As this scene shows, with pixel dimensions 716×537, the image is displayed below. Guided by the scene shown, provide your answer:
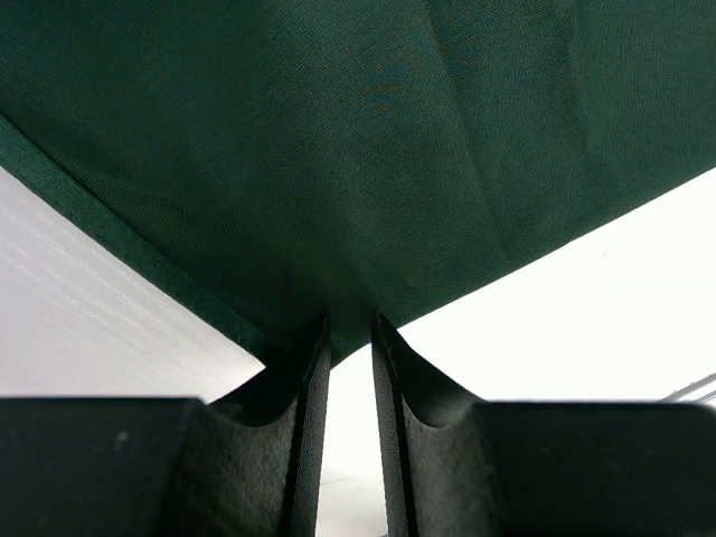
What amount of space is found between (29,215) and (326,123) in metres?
0.077

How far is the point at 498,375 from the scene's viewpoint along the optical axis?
19.5 cm

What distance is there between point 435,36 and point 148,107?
0.069 m

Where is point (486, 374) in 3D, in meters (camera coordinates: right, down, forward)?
(0.056, 0.045, 0.193)

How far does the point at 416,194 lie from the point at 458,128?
2.1 cm

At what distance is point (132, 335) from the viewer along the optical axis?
5.41 inches

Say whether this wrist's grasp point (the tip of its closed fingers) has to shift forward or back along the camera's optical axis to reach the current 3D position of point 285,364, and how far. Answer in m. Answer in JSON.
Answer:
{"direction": "back", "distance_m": 0.050}

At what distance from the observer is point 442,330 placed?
0.168 meters

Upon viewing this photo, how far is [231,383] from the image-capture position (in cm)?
16.1

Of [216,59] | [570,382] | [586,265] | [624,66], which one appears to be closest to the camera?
[216,59]

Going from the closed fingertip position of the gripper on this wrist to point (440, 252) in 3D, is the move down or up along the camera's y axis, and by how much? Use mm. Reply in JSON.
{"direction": "up", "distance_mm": 24}

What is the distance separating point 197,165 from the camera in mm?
109

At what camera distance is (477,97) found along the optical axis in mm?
114

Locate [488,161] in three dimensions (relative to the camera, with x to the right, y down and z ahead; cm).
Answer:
(3.7, -3.1, 12.6)

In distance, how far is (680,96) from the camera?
12.5 cm

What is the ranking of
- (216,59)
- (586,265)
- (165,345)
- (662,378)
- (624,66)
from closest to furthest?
(216,59) → (624,66) → (165,345) → (586,265) → (662,378)

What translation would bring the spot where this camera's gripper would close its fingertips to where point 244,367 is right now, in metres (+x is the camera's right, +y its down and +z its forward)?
(-0.038, 0.016, 0.008)

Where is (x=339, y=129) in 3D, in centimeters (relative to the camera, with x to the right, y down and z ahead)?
(-0.5, -3.6, 11.2)

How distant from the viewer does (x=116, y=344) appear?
0.138m

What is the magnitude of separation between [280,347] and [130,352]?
0.048m

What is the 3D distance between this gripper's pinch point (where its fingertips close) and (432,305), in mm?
31

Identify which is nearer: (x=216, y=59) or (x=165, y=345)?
(x=216, y=59)

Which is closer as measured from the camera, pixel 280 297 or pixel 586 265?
pixel 280 297

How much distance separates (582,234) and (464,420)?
0.441 ft

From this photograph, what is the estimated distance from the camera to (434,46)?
0.342 feet

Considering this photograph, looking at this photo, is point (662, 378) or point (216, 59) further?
point (662, 378)

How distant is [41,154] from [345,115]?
7.2 centimetres
